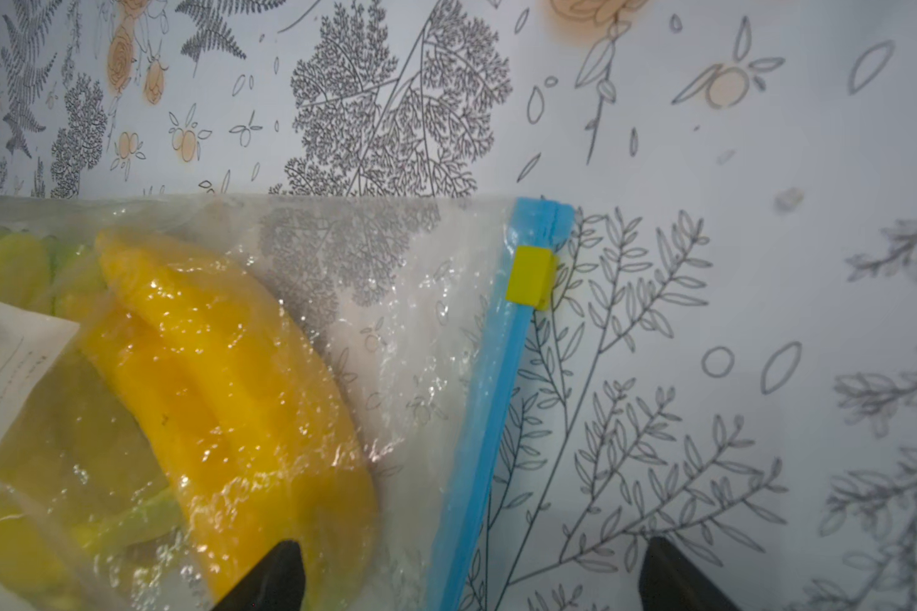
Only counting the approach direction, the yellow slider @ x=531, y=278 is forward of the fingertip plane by 3.6 cm.
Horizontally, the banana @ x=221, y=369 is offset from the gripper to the left.
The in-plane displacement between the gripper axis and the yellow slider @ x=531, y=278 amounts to 1.6 cm right and 4.9 cm up.
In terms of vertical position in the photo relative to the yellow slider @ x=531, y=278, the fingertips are further down.
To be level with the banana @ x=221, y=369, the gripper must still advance 3.9 cm.
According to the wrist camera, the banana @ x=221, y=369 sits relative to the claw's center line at 2.2 cm up.
